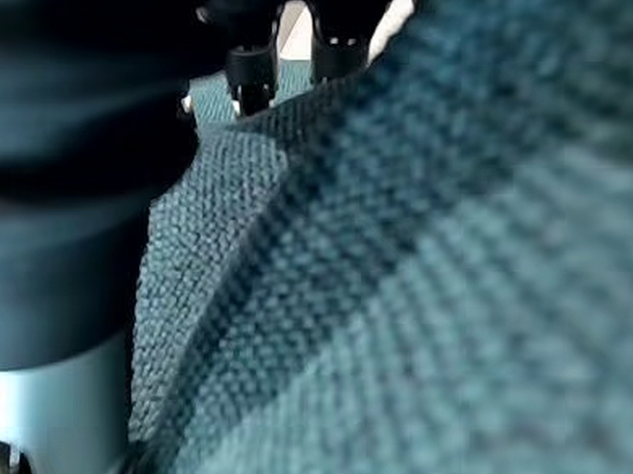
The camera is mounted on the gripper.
the spot at (x=285, y=431) depth value ... 3 in.
less depth (the spot at (x=379, y=126) vs the spot at (x=604, y=403)) ... The spot at (x=604, y=403).
measured depth of the spot at (x=67, y=254) ... 2 in.
the spot at (x=339, y=118) range from camera ... 3 in.
the spot at (x=497, y=343) depth (from camera) ... 2 in.
the spot at (x=470, y=88) depth (from camera) ... 3 in.
point-to-point distance the spot at (x=379, y=126)–the spot at (x=285, y=431) ... 2 in.
